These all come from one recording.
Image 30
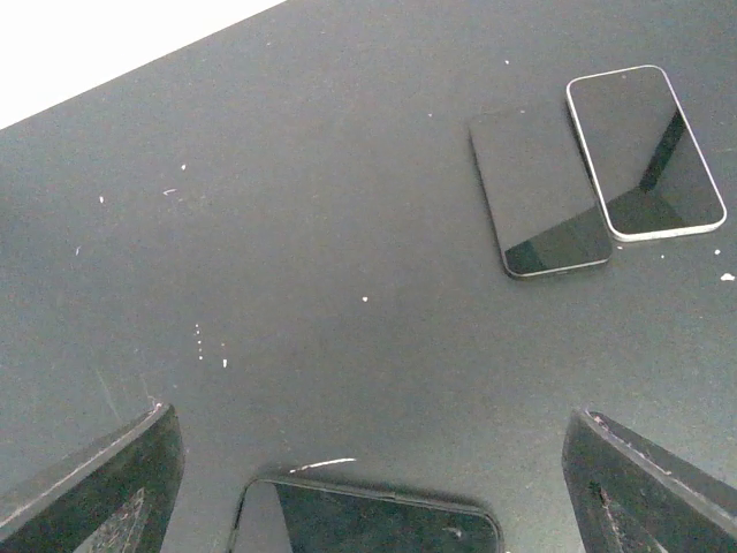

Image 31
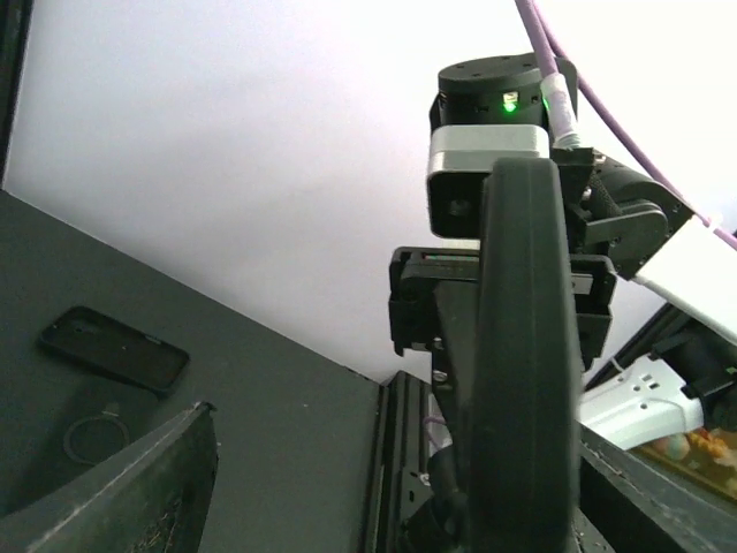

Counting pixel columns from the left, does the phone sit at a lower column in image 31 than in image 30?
yes
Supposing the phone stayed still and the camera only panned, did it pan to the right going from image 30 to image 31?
yes
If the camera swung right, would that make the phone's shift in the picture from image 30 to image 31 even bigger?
yes
